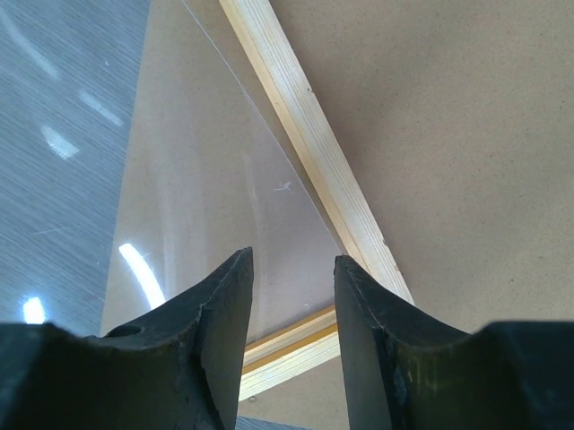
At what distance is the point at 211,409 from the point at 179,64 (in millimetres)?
173

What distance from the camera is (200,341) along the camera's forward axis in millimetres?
73

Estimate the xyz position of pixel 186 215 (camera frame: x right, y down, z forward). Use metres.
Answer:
(-0.056, 0.000, 0.218)

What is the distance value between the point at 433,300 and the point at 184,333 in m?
0.19

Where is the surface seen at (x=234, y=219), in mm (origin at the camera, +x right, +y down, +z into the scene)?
(-29, 3, 218)

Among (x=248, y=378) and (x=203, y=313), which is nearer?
(x=203, y=313)

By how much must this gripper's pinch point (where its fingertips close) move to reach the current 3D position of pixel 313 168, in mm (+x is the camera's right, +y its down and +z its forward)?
(12, -41, 47)

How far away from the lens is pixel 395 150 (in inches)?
8.27

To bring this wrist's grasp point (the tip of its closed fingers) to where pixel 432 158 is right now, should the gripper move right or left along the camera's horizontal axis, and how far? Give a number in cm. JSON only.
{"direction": "right", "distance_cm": 7.9}

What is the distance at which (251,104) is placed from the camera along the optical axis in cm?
20.4

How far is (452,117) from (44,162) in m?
0.22

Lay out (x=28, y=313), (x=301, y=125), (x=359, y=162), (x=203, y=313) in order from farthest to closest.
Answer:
(x=28, y=313), (x=359, y=162), (x=301, y=125), (x=203, y=313)

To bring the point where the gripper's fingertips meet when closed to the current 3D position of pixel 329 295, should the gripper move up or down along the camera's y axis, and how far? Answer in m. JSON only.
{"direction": "down", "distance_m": 0.030}

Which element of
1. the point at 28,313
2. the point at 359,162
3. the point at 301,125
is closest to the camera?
the point at 301,125

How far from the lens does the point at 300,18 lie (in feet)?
0.64

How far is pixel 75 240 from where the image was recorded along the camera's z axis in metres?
0.23

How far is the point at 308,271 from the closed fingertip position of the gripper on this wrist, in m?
0.08

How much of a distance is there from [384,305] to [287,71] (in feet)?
0.42

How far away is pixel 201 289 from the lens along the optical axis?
0.340ft

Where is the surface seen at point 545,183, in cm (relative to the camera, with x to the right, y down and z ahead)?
(14.7, -1.8, 21.4)

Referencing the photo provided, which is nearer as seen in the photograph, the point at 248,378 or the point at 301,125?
the point at 301,125

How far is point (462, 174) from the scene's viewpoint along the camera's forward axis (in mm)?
213

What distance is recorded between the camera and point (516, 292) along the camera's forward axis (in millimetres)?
228

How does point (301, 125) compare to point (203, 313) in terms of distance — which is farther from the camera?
point (301, 125)

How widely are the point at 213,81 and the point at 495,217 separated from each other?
0.571ft

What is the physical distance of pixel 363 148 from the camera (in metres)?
0.21

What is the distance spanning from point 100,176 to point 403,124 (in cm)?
16.9
